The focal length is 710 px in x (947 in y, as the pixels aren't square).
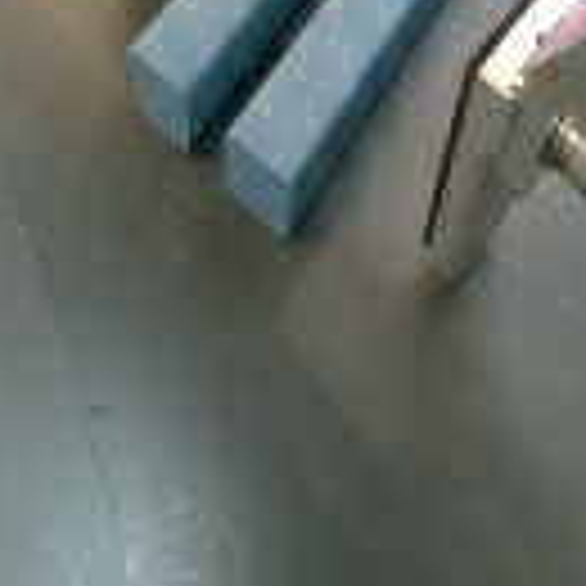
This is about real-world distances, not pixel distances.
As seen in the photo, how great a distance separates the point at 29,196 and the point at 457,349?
8.6 centimetres

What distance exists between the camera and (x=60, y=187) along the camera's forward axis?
0.139 metres

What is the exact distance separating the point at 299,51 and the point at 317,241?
2.8 cm

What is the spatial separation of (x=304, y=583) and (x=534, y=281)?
2.45 inches

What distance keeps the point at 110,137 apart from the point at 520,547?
0.316 ft

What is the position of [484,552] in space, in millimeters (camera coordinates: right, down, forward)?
(31, 32, 122)

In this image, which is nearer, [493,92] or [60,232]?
[493,92]

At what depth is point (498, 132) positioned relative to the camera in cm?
11.1

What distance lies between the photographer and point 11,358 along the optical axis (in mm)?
126

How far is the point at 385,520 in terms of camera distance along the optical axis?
12.2cm

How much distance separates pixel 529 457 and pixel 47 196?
0.320 feet

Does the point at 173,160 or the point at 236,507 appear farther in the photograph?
the point at 173,160

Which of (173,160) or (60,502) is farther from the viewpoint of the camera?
(173,160)

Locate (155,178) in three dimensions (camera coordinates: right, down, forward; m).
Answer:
(-0.028, -0.018, 0.141)

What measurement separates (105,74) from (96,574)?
0.078m

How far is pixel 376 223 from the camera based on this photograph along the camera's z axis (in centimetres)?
14.1

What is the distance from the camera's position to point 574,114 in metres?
0.104

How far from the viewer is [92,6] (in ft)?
0.508

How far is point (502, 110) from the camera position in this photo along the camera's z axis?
4.23 inches

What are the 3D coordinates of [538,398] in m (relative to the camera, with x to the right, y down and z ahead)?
(0.044, 0.014, 0.132)

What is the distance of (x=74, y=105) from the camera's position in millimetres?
145
